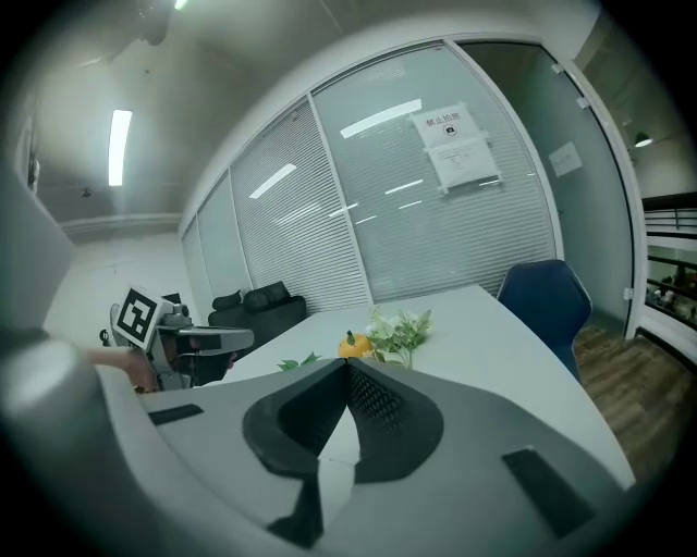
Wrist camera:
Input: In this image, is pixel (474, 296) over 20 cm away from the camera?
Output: Yes.
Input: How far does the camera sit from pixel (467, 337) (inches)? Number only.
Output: 14.2
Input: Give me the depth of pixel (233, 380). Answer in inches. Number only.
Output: 17.5
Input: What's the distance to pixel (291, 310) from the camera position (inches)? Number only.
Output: 42.4
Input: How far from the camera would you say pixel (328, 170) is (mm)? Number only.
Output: 931
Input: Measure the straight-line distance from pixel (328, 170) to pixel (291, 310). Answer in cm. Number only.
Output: 95.5
